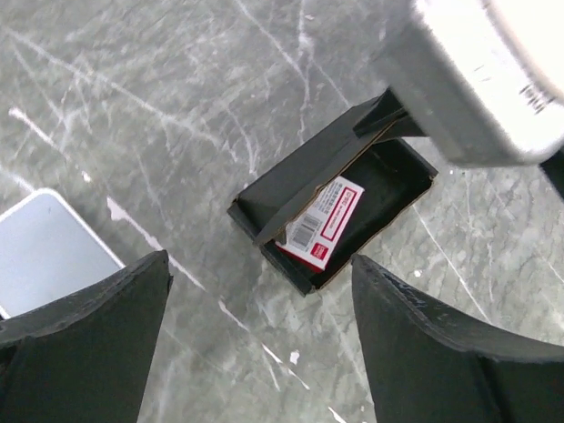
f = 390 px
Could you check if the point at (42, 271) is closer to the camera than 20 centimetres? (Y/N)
N
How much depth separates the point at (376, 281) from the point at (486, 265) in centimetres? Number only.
19.2
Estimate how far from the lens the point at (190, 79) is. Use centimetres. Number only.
34.0
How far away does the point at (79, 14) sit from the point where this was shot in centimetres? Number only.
35.3
